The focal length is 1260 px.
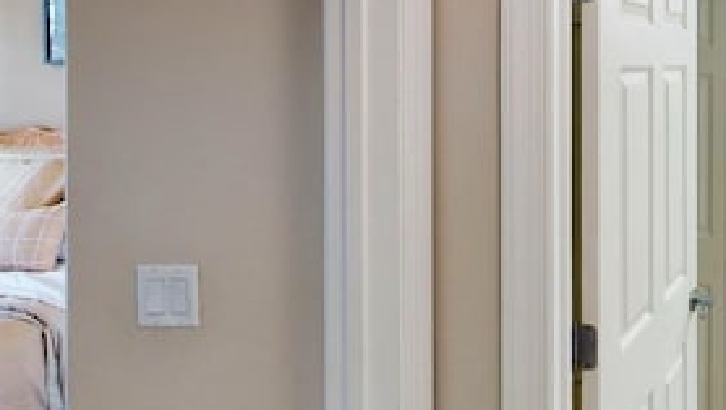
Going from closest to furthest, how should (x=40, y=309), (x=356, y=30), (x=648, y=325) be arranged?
(x=356, y=30)
(x=648, y=325)
(x=40, y=309)

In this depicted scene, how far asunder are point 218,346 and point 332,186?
13.2 inches

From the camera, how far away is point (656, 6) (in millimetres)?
2640

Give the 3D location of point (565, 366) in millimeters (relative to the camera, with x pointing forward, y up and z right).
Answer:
(2012, -261, 326)

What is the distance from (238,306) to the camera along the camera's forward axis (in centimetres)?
195

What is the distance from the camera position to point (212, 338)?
1964 millimetres

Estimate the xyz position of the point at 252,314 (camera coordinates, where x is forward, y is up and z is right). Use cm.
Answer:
(194, -17, -17)

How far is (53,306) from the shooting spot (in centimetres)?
465

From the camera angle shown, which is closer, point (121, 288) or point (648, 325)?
point (121, 288)

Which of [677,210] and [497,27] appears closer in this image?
[497,27]

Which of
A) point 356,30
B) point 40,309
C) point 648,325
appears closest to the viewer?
point 356,30

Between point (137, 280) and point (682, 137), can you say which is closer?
point (137, 280)

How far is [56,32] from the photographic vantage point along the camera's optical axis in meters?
5.89

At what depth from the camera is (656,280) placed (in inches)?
104

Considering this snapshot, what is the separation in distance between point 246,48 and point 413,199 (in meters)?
0.35

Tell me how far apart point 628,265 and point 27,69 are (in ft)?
13.7

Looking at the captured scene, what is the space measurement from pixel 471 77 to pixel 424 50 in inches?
3.7

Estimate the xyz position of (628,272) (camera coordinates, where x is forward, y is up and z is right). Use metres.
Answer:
(2.41, -0.13, 0.51)

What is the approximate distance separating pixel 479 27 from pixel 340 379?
567mm

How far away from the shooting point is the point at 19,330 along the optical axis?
4421 mm

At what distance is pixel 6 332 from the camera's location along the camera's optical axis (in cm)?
436

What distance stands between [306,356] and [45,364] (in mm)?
2760

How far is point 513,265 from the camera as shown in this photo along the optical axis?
6.28 feet
